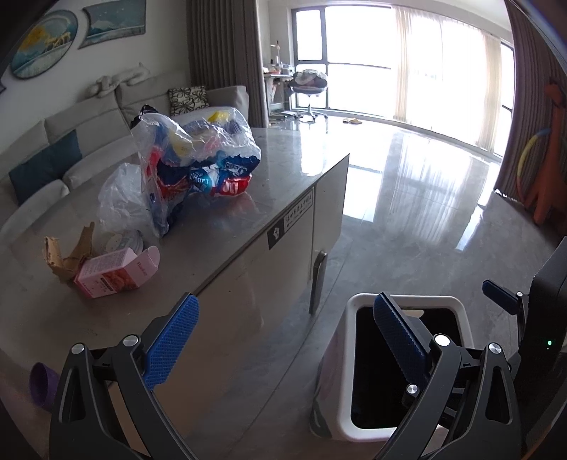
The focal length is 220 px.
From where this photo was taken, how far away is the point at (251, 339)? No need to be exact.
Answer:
Roughly 30 centimeters.
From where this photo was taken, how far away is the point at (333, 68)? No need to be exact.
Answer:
Roughly 279 centimeters.
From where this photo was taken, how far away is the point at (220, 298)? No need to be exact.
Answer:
Roughly 20 centimeters.
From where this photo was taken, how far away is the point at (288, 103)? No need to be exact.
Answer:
Roughly 328 centimeters.
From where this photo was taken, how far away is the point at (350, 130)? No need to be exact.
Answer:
Roughly 235 centimeters.
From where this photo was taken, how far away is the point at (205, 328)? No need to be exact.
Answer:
Roughly 19 centimeters.
